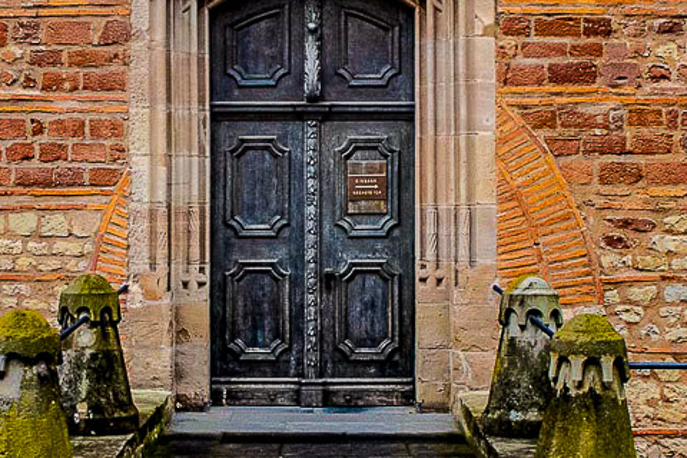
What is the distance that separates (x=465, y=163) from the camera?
872 centimetres

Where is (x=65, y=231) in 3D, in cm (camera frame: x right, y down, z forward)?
(-180, 1, 868)

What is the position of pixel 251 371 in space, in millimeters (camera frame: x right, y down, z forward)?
(-622, 957, 9091)

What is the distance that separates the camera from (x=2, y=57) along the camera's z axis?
867 centimetres

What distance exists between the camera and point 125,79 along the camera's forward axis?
8633mm

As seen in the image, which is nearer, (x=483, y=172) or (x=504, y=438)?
(x=504, y=438)

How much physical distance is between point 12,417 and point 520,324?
9.58ft

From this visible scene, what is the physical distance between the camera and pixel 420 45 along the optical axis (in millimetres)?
8911

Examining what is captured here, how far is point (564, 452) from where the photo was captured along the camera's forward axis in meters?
5.73

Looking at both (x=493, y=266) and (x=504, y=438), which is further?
(x=493, y=266)

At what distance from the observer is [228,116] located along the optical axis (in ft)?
29.6

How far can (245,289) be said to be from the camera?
909 centimetres

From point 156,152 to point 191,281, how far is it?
2.90ft

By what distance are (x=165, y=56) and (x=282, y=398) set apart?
2.40m

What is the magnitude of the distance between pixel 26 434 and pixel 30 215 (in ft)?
10.3

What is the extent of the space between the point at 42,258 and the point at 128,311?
65 centimetres

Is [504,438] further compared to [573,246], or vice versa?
[573,246]

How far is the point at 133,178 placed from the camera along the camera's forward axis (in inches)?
340

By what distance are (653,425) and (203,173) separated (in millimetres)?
3367

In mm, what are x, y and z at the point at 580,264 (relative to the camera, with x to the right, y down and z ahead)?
(1523, 225, 8700)

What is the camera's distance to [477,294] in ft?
28.7
